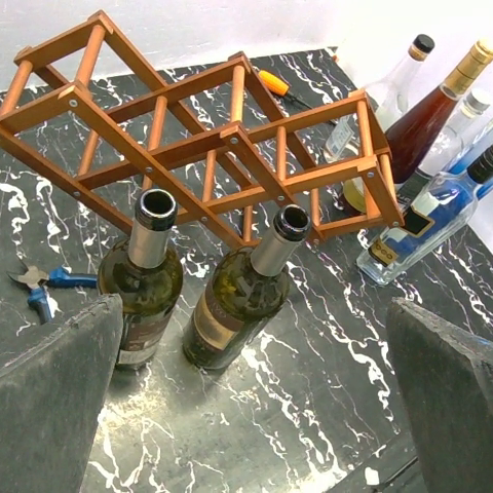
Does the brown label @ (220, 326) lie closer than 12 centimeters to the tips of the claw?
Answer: No.
